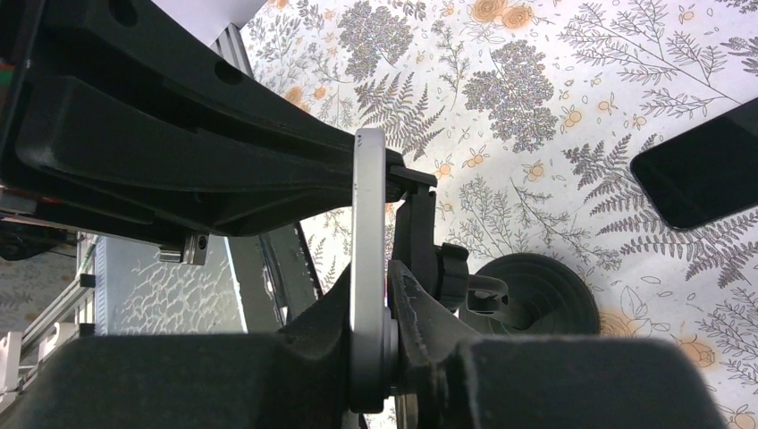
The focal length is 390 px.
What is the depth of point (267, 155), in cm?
13.3
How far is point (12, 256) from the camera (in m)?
1.83
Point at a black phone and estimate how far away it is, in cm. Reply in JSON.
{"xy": [695, 173], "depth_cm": 28.9}
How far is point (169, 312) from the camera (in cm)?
60.7
